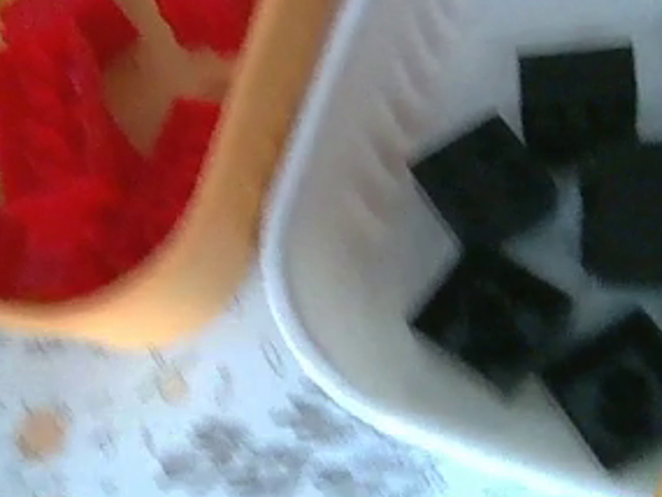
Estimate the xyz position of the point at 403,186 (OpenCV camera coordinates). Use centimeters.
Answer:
(2.2, -2.0, 29.7)

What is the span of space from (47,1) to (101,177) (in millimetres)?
97

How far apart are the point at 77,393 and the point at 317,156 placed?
0.408 feet

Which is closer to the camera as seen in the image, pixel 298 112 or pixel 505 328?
pixel 505 328

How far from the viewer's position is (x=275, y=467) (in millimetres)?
281

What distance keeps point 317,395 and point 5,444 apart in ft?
0.36

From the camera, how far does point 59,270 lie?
0.928 feet

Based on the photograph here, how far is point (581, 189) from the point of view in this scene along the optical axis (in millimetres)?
261

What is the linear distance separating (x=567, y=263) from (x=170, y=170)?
0.13 meters

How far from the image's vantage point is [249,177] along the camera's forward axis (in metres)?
0.27

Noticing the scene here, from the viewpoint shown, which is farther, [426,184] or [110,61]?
[110,61]

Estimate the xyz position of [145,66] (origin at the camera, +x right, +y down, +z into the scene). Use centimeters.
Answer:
(-7.3, -7.1, 34.5)

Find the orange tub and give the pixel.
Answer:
[114, 291]

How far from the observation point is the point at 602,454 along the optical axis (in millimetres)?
239

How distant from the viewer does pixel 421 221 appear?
11.60 inches

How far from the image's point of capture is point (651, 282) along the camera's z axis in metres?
0.27

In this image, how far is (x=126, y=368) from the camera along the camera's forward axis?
0.30 m

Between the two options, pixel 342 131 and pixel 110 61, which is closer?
pixel 342 131
